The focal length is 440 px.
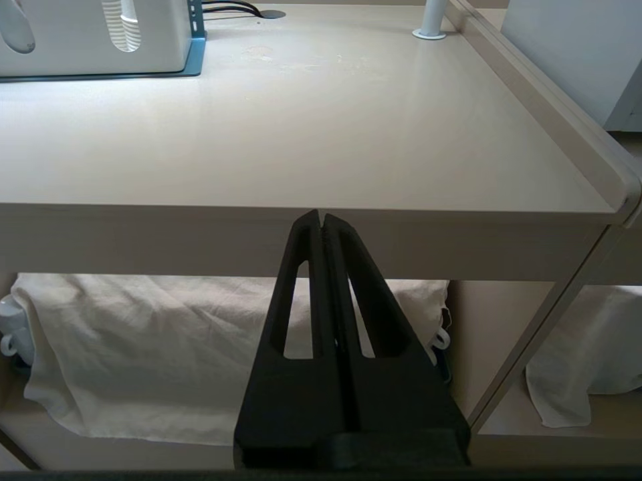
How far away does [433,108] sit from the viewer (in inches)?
22.12

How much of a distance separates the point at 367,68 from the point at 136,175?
0.39 meters

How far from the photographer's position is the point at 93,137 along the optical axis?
47.1 cm

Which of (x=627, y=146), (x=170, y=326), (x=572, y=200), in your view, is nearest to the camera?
(x=572, y=200)

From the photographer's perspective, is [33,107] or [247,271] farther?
[33,107]

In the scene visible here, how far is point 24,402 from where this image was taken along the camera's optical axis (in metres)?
0.73

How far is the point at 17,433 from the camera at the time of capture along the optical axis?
29.45 inches

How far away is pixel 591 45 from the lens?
52.3 cm

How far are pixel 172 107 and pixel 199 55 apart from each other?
170 mm

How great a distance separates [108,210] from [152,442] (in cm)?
51.9

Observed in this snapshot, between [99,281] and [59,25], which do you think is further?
[99,281]

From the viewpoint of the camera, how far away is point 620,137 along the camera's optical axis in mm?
526

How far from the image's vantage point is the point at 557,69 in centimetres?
58.5

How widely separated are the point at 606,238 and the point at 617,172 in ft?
0.22

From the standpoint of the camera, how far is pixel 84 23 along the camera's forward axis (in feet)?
1.79

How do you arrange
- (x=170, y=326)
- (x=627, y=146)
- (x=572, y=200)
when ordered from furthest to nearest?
1. (x=170, y=326)
2. (x=627, y=146)
3. (x=572, y=200)

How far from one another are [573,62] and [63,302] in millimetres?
807

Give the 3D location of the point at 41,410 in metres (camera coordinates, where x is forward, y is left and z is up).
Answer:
(0.732, 0.496, -0.303)

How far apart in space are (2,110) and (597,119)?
2.291ft

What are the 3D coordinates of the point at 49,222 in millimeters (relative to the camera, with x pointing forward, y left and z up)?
(397, 259, 17)

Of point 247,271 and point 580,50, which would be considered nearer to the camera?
point 247,271

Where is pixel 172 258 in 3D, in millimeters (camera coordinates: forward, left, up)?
(433, 150, -18)

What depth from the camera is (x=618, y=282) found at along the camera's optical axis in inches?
19.76
